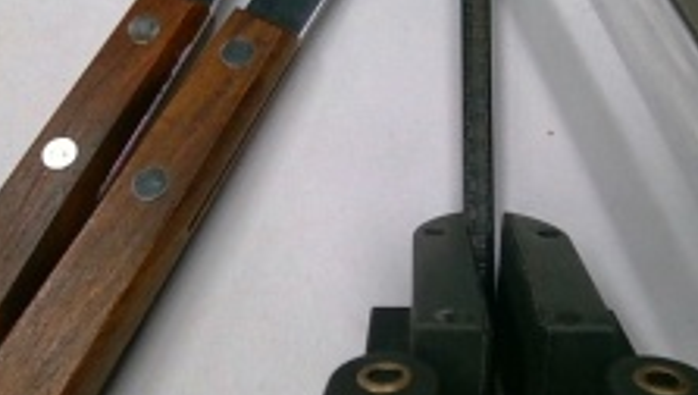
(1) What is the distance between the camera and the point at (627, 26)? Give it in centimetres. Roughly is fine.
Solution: The camera is 12 centimeters from the point at (627, 26).
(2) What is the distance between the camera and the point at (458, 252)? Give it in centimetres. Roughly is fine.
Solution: The camera is 9 centimeters from the point at (458, 252).
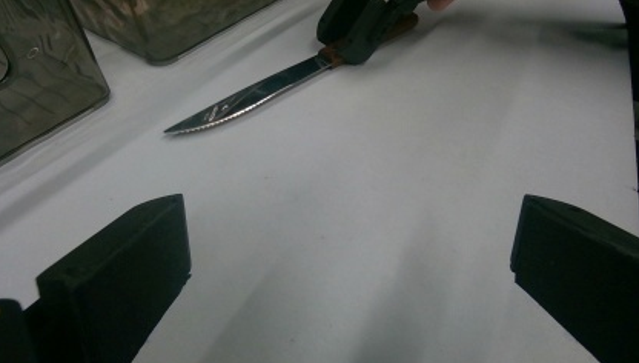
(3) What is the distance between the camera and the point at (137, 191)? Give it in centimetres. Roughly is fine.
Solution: The camera is 15 centimeters from the point at (137, 191).
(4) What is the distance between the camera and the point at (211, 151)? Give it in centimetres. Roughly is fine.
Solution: The camera is 17 centimeters from the point at (211, 151).
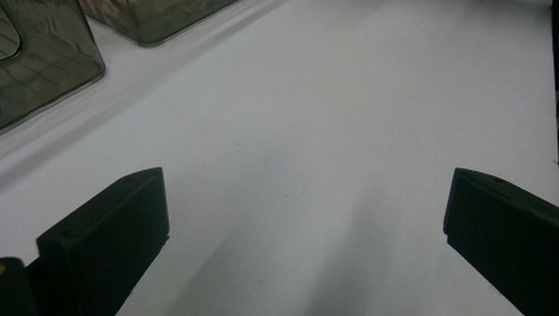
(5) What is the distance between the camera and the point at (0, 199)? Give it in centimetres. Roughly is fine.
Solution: The camera is 13 centimeters from the point at (0, 199).
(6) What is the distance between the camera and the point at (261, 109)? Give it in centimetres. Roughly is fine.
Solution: The camera is 18 centimeters from the point at (261, 109).
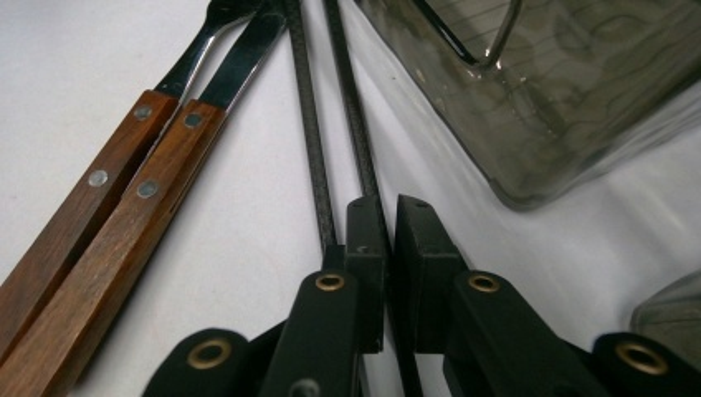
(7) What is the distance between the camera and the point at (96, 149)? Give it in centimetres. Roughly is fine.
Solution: The camera is 13 centimeters from the point at (96, 149).
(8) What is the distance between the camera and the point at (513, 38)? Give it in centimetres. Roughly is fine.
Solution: The camera is 8 centimeters from the point at (513, 38).
